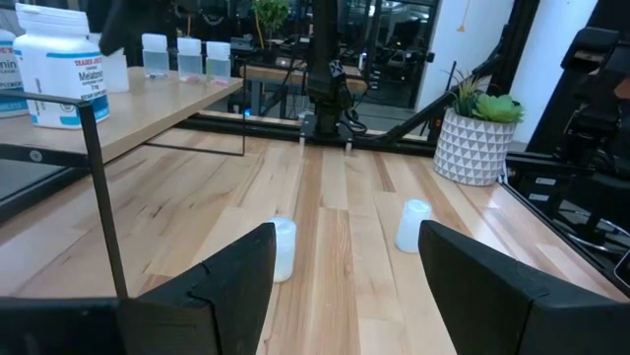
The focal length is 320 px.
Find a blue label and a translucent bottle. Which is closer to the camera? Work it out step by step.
Blue label: at (12, 106), depth ≈ 24.7 cm
Translucent bottle: at (158, 62), depth ≈ 48.6 cm
Compare the depths: 24.7 < 48.6
Answer: blue label
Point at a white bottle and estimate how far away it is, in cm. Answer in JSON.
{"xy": [57, 55], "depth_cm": 22.4}
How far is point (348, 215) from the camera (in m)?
0.465
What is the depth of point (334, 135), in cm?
74.2
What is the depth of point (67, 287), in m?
0.288
